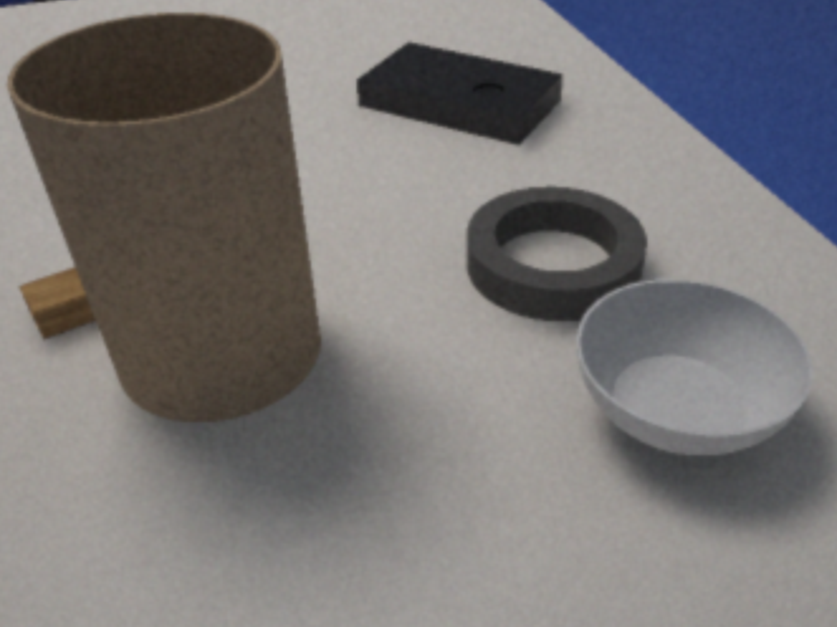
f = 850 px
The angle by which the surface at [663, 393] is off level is 0°.
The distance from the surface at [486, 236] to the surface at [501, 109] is 0.169m.
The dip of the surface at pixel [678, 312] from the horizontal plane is 61°.
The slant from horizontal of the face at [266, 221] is 90°.
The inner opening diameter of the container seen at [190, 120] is 0.110m.
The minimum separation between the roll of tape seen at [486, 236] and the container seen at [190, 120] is 0.099m.
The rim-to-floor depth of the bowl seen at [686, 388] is 0.036m.
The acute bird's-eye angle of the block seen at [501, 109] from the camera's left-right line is 29°.
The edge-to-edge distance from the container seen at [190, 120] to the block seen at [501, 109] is 0.233m.
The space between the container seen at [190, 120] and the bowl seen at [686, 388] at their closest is 0.141m.
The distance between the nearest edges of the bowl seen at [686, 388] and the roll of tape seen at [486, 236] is 0.027m.
